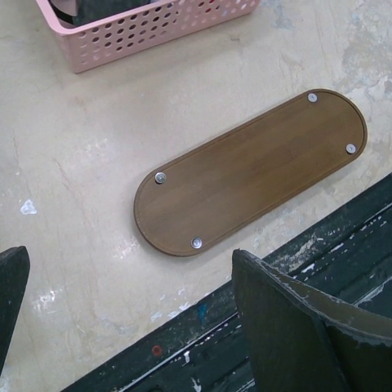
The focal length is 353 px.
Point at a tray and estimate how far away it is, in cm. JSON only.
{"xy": [253, 171], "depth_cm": 39.4}
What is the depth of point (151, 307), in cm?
37.1
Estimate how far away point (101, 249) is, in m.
0.380
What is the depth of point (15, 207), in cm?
38.1
